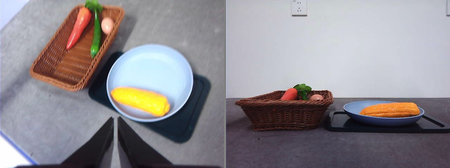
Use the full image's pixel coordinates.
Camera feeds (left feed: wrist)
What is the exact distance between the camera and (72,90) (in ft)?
1.226

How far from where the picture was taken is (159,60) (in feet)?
1.344

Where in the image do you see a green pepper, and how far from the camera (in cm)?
(96, 35), 47.2 cm

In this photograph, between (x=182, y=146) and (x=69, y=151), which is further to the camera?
(x=69, y=151)

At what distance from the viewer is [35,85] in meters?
0.499

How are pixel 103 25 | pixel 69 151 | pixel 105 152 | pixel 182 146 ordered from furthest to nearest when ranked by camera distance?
pixel 103 25 → pixel 69 151 → pixel 182 146 → pixel 105 152

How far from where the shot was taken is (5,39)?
0.671m

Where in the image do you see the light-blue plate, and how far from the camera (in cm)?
(150, 66), 41.3 cm

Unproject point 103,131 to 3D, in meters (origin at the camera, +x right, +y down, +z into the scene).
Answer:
(-0.007, 0.029, 0.094)

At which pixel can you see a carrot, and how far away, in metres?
(78, 26), 0.501 metres

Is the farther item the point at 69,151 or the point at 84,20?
the point at 84,20

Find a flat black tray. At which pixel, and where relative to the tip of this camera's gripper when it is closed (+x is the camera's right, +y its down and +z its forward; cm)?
(190, 119), offset (15.7, 4.5, 20.8)

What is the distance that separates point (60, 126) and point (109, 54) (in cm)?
24.4

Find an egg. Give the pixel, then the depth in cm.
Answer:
[107, 25], 47.0 cm

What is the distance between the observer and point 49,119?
427 millimetres

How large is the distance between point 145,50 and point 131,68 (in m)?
0.059

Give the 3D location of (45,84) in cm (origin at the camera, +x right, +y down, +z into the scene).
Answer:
(-21.4, 0.2, 49.2)

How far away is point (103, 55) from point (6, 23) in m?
0.596

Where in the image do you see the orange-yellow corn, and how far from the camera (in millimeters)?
(140, 101), 336 millimeters

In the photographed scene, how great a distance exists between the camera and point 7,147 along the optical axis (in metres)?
0.420

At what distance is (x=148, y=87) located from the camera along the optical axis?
1.281ft

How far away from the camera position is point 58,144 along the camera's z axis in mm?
388

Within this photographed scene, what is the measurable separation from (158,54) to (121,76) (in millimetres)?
111
